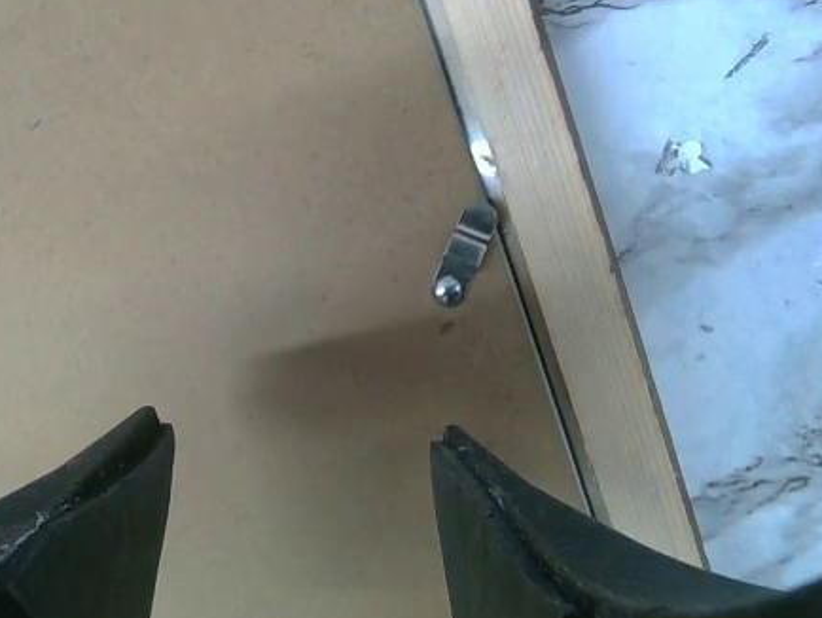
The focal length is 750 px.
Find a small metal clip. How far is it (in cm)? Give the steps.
Pixel: (466, 247)
Edge pixels: (444, 306), (485, 204)
Size in the image = sqrt((485 - 444)^2 + (306 - 204)^2) = 110 px
True size ≈ 2.2 cm
Distance from the camera = focal length * true size / size in the image = 750 * 2.2 / 110 = 15.0 cm
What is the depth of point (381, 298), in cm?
16.2
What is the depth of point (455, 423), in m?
0.162
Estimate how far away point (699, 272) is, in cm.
15.0
